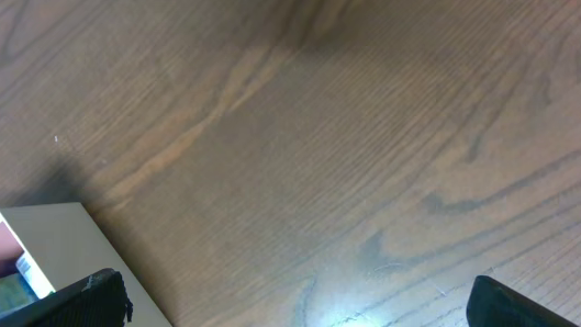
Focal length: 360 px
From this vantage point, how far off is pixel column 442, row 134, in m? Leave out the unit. 0.318
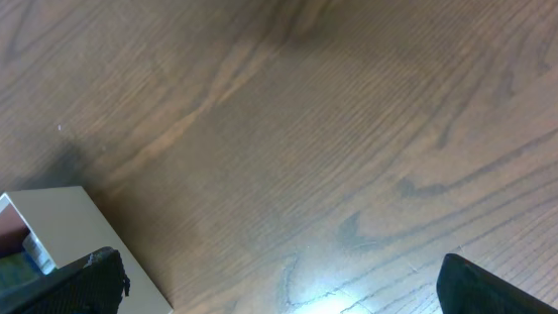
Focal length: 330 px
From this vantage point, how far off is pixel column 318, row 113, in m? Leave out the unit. 0.339
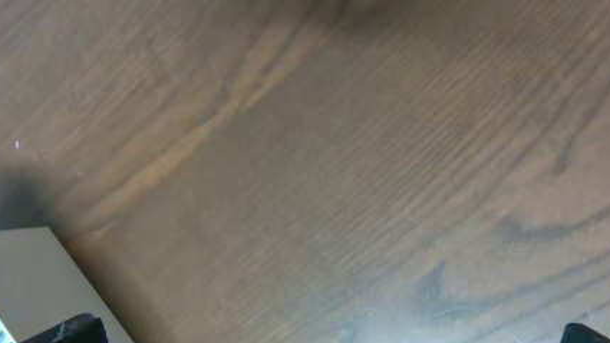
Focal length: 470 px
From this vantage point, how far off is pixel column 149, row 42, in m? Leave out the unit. 0.393
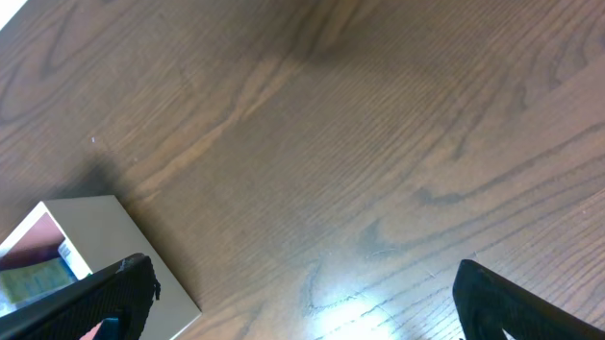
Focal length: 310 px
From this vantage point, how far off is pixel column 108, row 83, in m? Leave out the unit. 0.405
